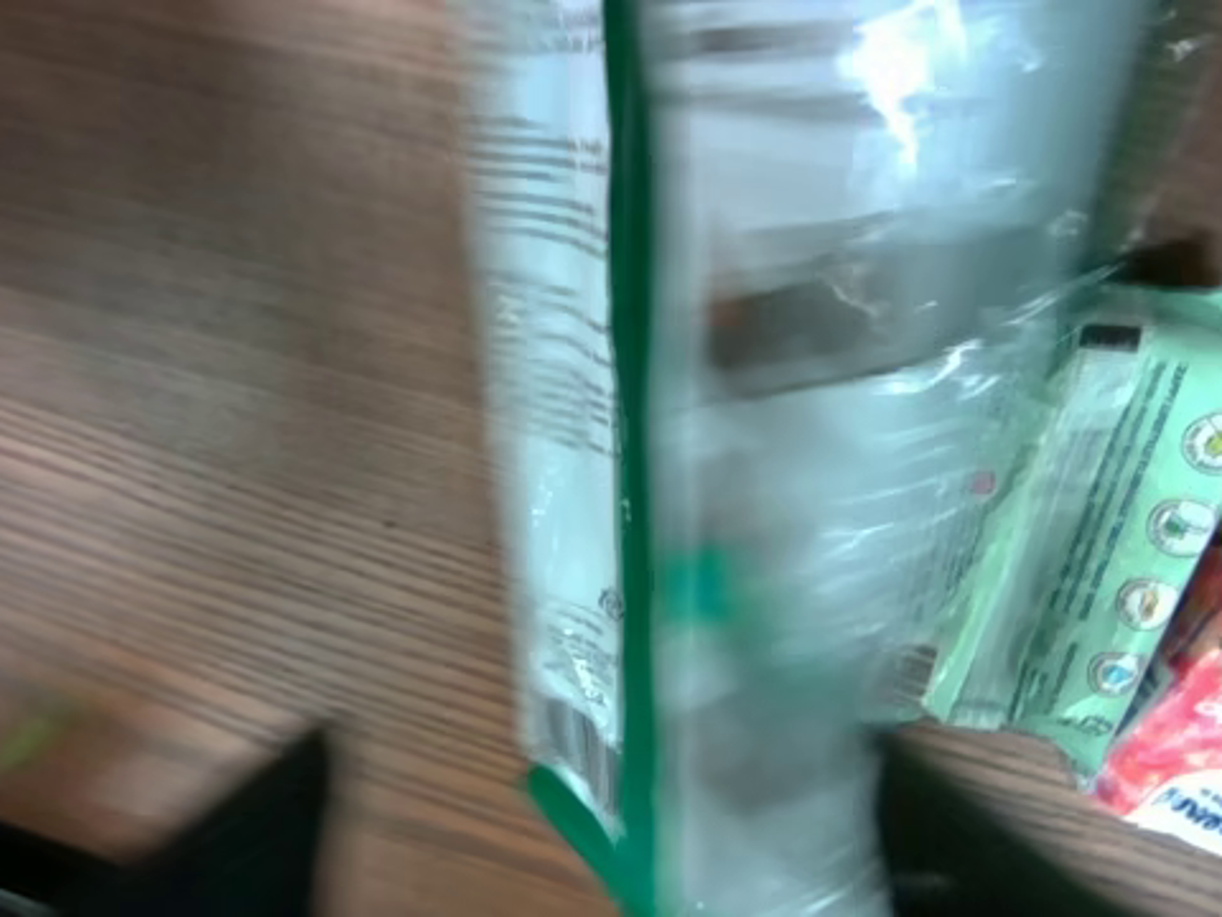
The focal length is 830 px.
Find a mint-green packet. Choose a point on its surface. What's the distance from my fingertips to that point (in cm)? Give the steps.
Where the fingertips would meet: at (598, 759), depth: about 9.5 cm
Mint-green packet: at (1164, 383), depth: about 15.7 cm
Ahead = object depth - fingertip depth = 15.7 - 9.5 = 6.2 cm
Right of the fingertips: about 10.9 cm
Down from the fingertips: about -4.9 cm
Straight-line distance = sqrt(ahead^2 + right^2 + down^2) = sqrt(6.2^2 + 10.9^2 + (-4.9)^2) = 13.5 cm
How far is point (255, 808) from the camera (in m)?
0.075
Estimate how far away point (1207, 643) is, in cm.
18.0
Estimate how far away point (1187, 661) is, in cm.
18.3
